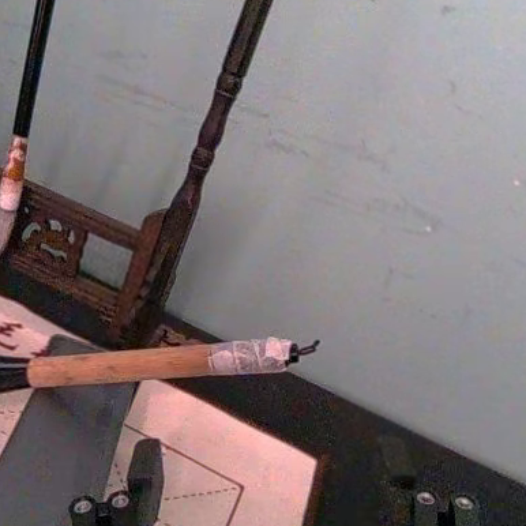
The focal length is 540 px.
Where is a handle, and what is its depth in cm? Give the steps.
Position in the image: (258, 356)
Opposite edges: (27, 371), (292, 354)
Size in the image = sqrt((292 - 27)**2 + (371 - 354)**2) = 266 px
Actual size ~ 11.4 cm
Distance from the camera = focal length * actual size / size in the image = 540 * 11.4 / 266 = 23.1 cm
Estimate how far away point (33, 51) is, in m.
0.28
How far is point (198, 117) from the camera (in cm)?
40.0
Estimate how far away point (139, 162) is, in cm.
42.7
